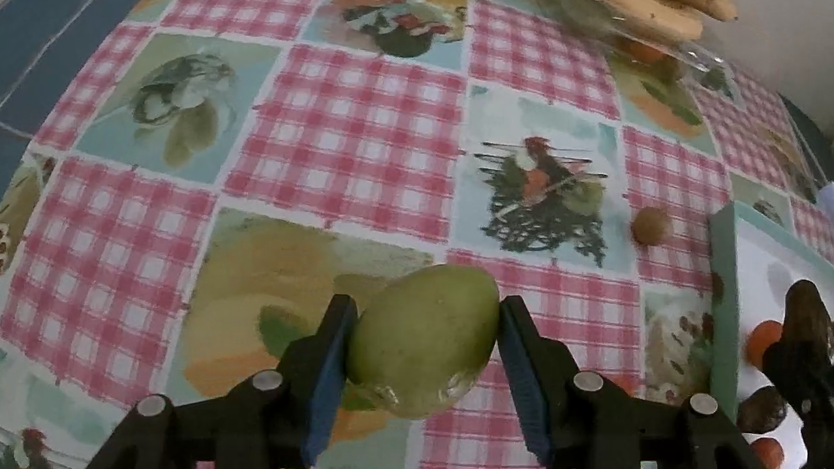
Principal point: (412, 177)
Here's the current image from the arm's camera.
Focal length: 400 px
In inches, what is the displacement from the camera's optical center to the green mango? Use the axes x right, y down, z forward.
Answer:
(0.0, 1.3, 3.7)
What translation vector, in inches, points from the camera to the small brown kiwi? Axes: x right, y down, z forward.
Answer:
(5.8, 0.7, 9.0)
